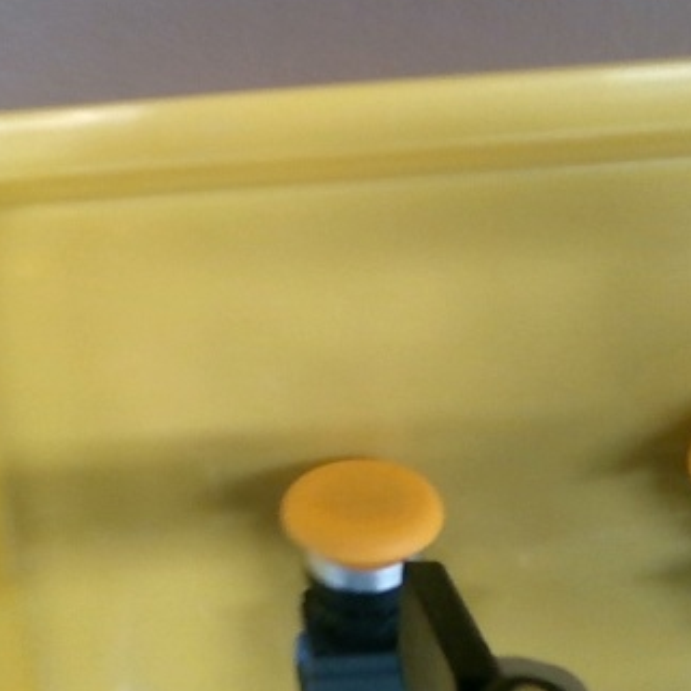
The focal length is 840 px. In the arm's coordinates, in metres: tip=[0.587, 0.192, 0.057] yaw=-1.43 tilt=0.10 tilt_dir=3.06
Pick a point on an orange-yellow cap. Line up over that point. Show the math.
Orange-yellow cap: at (362, 511)
Where the gripper would land: (189, 456)
Gap right in the picture ≈ 0.044 m
Gap up in the picture ≈ -0.006 m
Picture right, in the arm's axes = (cos(yaw), sin(yaw)) = (cos(-1.43), sin(-1.43)) = (0.140, -0.990)
Picture up, in the arm's axes = (-sin(yaw), cos(yaw)) = (0.990, 0.140)
Move = gap right × picture right + gap up × picture up = 0.044 × (0.140, -0.990) + (-0.006) × (0.990, 0.140) = (0.000, -0.044) m
Target = tip + move = (0.587, 0.192) + (0.000, -0.044) = (0.587, 0.148) m
Distance to move = √(0.000² + (-0.044)²) = 0.044 m
Already lined up (within 0.02 m)? 0.044 ≥ 0.02, so no
